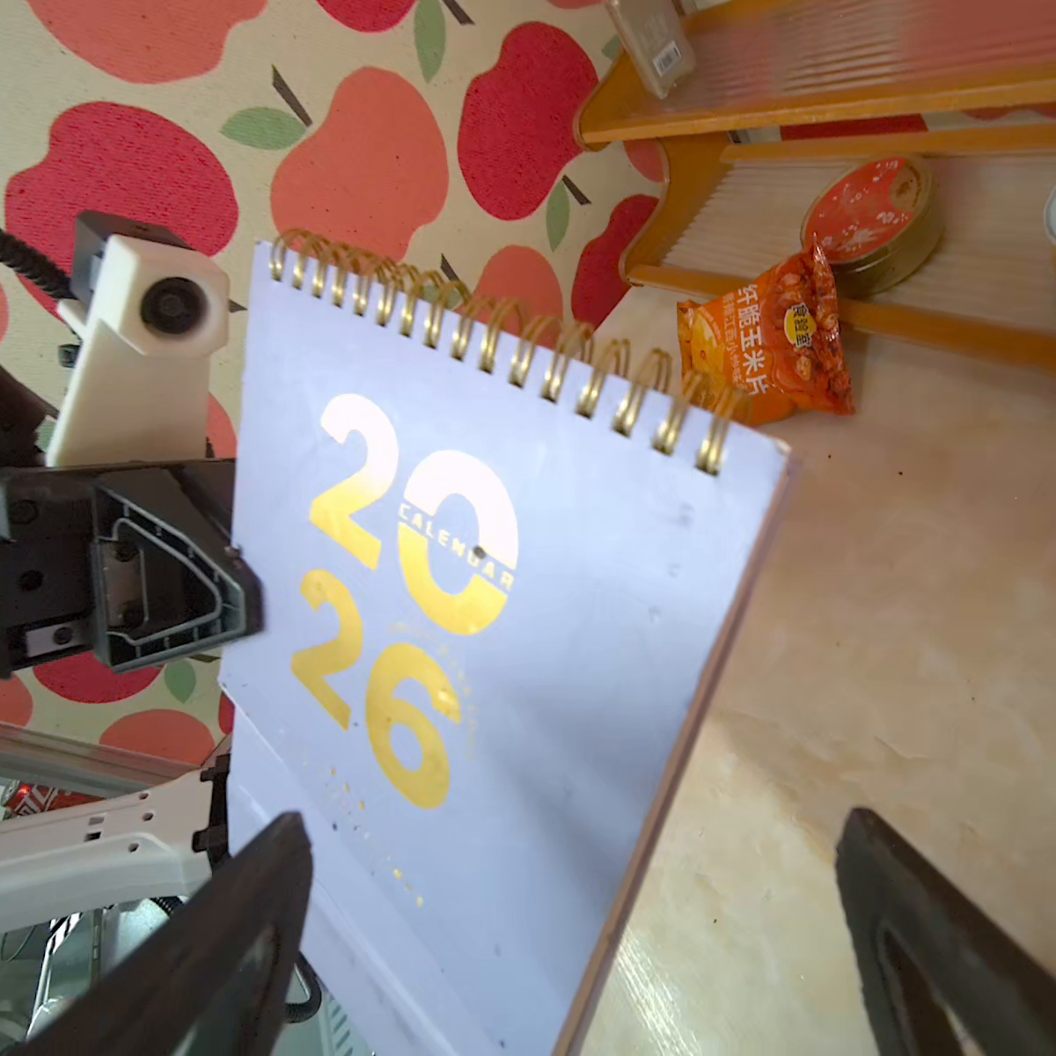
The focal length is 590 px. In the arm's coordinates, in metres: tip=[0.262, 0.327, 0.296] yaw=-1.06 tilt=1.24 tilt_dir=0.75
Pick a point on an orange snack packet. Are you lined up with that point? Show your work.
Orange snack packet: at (760, 339)
Where the gripper would land if lowered straight down: (650, 876)
Error right in the image ≈ 0.025 m
Error up in the image ≈ 0.368 m
Image right, in the arm's axes = (cos(yaw), sin(yaw)) = (cos(-1.06), sin(-1.06)) = (0.489, -0.872)
Image up, in the arm's axes = (-sin(yaw), cos(yaw)) = (0.872, 0.489)
Move = error right × image right + error up × image up = 0.025 × (0.489, -0.872) + 0.368 × (0.872, 0.489) = (0.333, 0.158) m
New position = tip + move = (0.262, 0.327) + (0.333, 0.158) = (0.595, 0.485) m
Distance to move = √(0.333² + 0.158²) = 0.369 m
Lined up (within 0.02 m)? 0.369 ≥ 0.02, so no
